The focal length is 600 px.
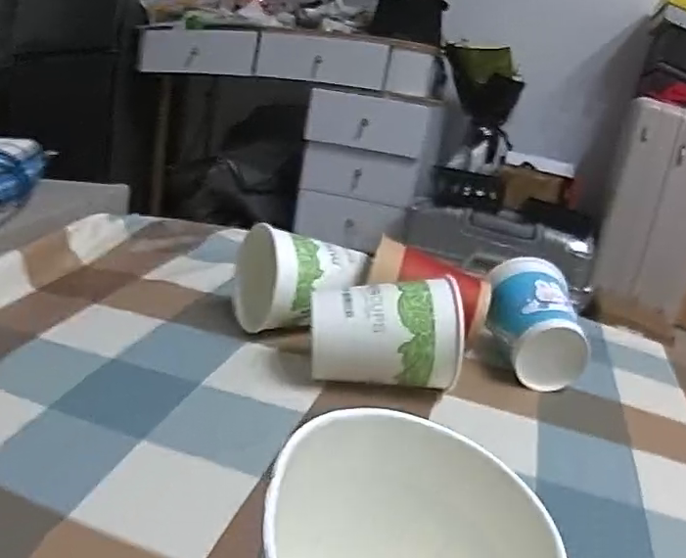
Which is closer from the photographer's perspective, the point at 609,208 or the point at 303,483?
the point at 303,483

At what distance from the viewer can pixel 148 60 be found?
1779 mm

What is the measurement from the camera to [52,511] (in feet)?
0.717

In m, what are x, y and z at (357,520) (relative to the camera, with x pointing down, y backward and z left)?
(0.056, -0.133, -0.003)

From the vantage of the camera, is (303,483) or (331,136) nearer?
(303,483)

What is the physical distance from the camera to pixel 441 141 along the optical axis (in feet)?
6.264

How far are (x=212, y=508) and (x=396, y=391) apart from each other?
0.150 metres

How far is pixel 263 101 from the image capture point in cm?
214.3

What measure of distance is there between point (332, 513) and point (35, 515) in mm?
157

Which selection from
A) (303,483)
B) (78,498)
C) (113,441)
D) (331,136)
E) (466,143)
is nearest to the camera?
(303,483)

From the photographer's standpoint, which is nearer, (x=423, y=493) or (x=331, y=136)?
(x=423, y=493)

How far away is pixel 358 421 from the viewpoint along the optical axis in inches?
5.00

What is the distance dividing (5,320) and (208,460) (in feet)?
0.711

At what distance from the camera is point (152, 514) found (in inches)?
8.94

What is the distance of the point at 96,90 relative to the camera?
183.8 cm

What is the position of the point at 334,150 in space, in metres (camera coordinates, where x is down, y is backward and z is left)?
(-0.375, -1.726, 0.030)

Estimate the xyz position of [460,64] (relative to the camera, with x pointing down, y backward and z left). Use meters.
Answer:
(-0.667, -1.735, -0.330)

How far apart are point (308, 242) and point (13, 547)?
263 millimetres

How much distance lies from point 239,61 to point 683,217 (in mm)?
1314

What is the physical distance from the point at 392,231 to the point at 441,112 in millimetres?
412

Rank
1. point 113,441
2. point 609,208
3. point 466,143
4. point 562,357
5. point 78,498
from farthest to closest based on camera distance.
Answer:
point 466,143 > point 609,208 > point 562,357 > point 113,441 > point 78,498

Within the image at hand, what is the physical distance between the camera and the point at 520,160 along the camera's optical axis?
1.771 meters

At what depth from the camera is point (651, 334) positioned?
1.385m
